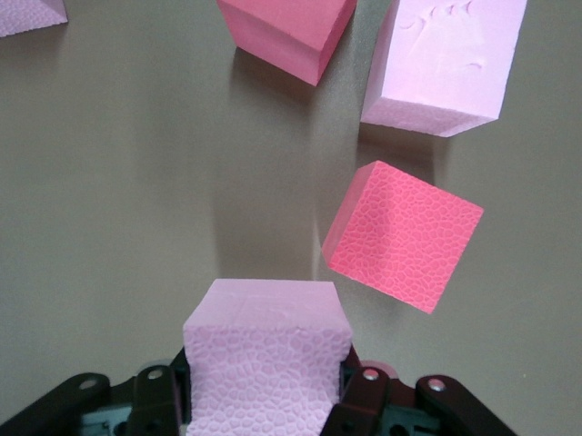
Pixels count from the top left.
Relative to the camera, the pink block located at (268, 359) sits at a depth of 12.5 cm.
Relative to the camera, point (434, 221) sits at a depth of 17.6 cm.
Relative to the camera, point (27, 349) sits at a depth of 25.1 cm.
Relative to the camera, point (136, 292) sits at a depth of 24.5 cm.
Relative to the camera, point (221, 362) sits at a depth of 12.5 cm.
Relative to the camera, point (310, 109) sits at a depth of 23.2 cm.
